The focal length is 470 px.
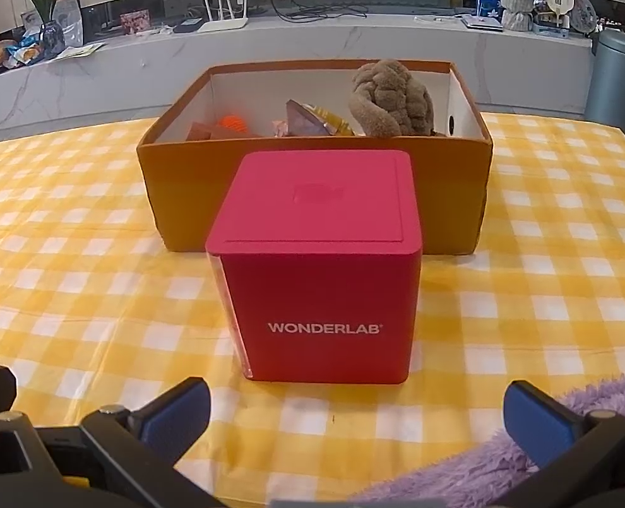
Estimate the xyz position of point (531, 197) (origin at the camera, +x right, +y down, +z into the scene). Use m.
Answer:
(0.238, -0.063, 0.477)

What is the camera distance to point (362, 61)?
0.515m

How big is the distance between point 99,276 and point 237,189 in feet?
0.688

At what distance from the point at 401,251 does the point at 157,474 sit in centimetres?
19.2

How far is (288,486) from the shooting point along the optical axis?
260mm

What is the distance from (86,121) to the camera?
194.1 centimetres

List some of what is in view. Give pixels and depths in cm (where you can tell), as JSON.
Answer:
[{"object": "red WONDERLAB cube", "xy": [324, 268], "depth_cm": 25.2}, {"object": "orange ball", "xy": [232, 122]}, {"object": "open orange box", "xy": [189, 180], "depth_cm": 39.1}, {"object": "table", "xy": [588, 257], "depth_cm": 39.6}, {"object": "brown plush toy", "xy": [392, 99], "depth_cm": 37.0}]

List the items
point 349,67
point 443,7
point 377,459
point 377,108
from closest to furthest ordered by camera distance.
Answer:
point 377,459
point 377,108
point 349,67
point 443,7

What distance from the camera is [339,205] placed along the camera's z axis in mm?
278

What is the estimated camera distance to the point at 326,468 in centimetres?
26.8

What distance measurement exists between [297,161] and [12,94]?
236.2 centimetres

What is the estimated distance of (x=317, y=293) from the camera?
265 mm

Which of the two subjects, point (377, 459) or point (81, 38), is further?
point (81, 38)

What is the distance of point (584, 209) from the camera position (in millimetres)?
456

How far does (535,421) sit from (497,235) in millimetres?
356

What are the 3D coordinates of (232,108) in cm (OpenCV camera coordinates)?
(-10.1, -17.9, 56.2)

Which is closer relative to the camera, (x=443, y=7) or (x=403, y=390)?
(x=403, y=390)

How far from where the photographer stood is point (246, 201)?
290mm
